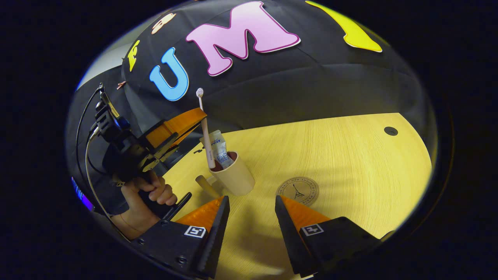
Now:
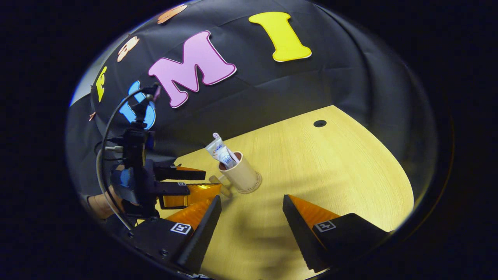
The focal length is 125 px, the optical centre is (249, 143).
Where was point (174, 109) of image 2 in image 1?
[213, 78]
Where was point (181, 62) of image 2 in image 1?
[227, 27]
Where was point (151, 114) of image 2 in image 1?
[184, 82]
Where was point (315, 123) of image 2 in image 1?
[385, 130]
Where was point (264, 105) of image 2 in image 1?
[329, 92]
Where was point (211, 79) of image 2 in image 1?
[266, 47]
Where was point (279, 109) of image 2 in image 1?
[345, 100]
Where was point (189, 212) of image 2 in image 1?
on the gripper
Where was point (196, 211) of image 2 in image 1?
on the gripper
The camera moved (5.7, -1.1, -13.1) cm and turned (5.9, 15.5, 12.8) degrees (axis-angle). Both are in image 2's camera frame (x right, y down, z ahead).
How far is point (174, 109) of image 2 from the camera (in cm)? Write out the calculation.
Match in image 1: (213, 78)
Lens distortion: too large to triangulate
Depth ≈ 53.7 cm
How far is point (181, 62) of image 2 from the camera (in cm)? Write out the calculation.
Match in image 1: (227, 27)
Lens distortion: too large to triangulate
Depth ≈ 36.3 cm
